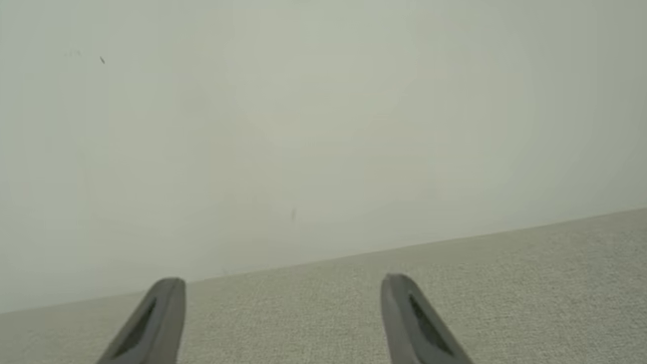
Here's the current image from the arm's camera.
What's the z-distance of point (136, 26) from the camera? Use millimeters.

599 millimeters.

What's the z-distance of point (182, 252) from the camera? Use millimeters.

687 millimeters.

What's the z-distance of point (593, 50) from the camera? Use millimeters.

565 millimeters.

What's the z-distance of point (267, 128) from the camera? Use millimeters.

622 millimeters.

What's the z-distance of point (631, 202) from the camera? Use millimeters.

610 millimeters.

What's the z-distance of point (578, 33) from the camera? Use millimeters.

562 millimeters.

